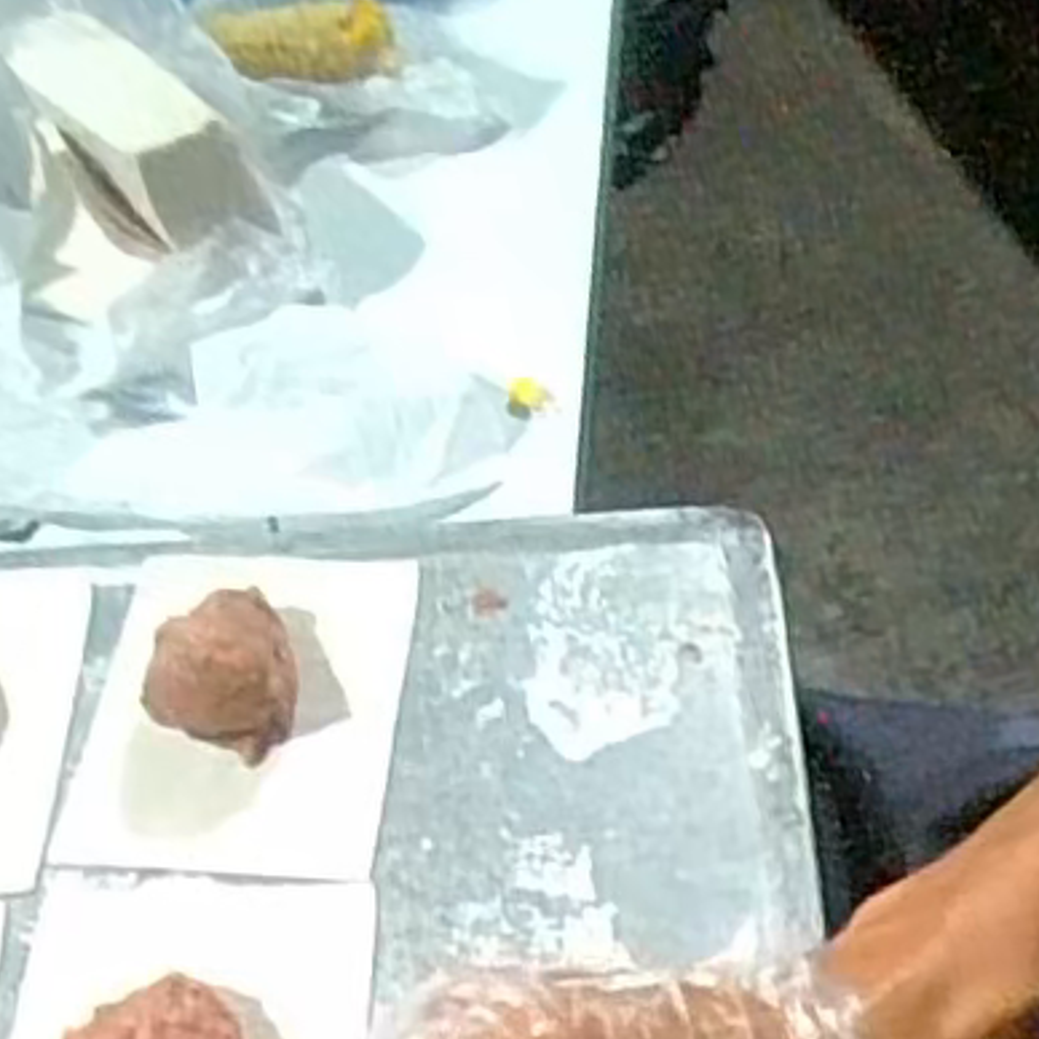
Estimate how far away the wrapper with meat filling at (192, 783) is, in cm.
36.1
